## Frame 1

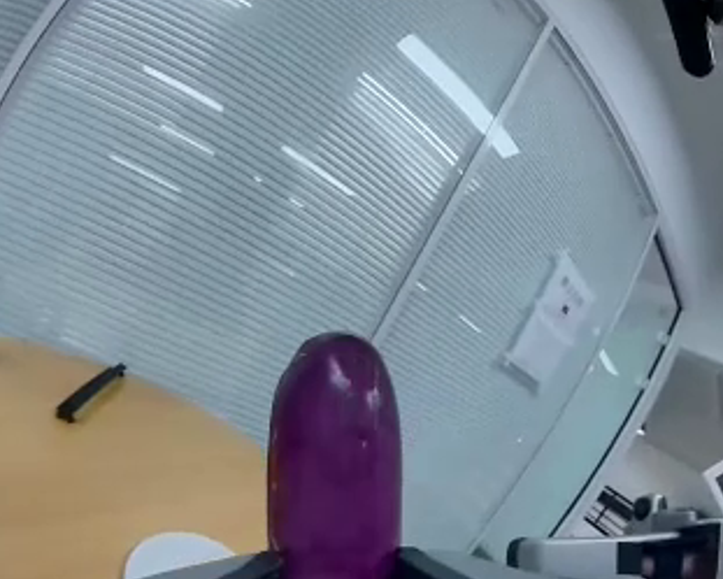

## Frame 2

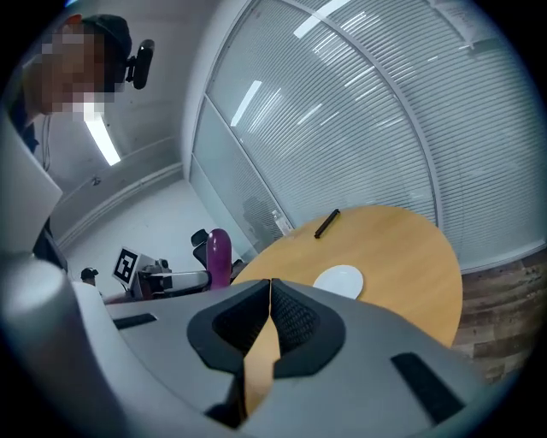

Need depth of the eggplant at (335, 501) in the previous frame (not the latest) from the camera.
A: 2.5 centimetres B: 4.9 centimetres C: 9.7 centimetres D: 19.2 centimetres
C
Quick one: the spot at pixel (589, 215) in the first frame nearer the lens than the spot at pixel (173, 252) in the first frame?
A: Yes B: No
B
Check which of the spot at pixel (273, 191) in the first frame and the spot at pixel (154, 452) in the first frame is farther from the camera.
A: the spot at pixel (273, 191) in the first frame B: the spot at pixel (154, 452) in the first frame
A
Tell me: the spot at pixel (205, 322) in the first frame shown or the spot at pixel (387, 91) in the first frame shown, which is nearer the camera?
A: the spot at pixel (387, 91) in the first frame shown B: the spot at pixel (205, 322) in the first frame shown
B
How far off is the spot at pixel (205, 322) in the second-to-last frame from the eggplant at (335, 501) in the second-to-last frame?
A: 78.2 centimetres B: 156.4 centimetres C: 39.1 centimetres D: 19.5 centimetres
A
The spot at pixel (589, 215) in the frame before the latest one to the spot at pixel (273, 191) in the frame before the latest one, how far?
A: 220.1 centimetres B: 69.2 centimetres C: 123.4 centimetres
C
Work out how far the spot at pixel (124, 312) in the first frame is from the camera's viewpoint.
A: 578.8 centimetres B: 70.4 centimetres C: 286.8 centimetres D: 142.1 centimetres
B
